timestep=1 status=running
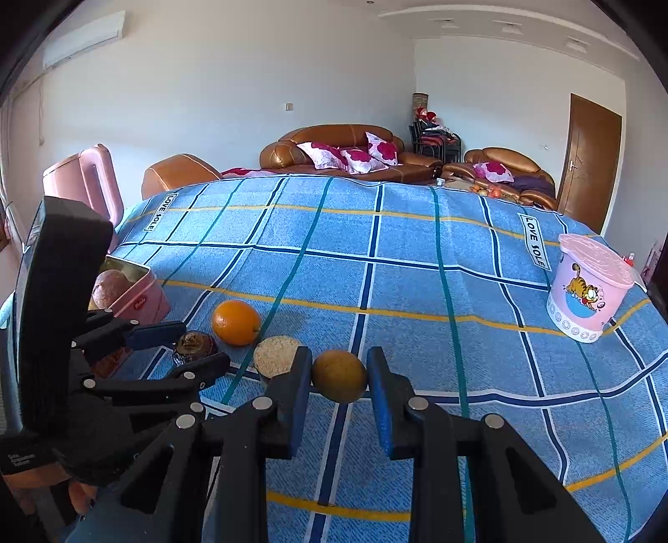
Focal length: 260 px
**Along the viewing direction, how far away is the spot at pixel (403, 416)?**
71 mm

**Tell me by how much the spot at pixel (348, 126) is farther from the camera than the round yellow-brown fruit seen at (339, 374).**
2477 mm

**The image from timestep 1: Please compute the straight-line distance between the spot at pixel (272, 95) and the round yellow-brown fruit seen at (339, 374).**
2826 mm

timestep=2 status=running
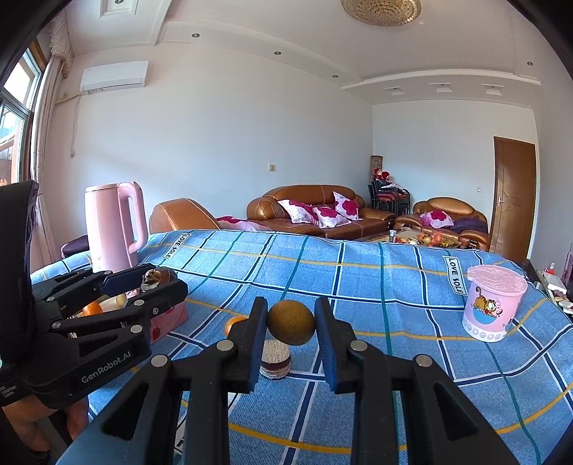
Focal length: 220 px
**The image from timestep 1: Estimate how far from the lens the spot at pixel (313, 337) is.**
198 mm

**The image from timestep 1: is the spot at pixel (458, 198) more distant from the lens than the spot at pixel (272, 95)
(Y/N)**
N

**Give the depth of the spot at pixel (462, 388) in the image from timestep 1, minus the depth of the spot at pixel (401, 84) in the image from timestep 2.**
-2490 mm

